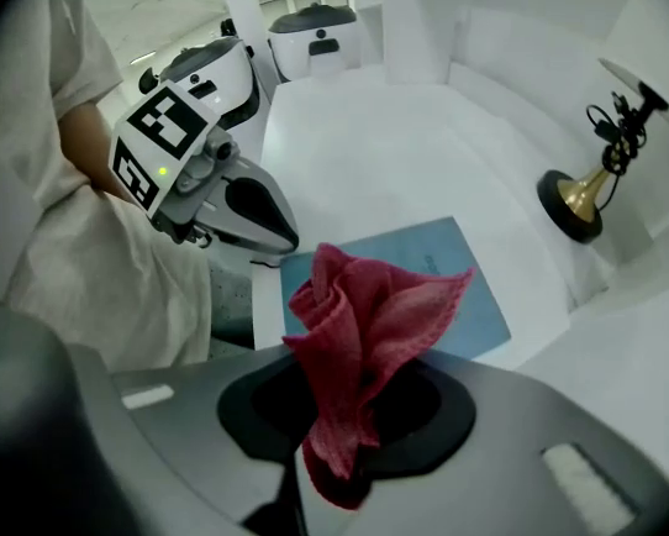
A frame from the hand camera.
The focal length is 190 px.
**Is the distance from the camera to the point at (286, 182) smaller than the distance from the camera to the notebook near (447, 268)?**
No

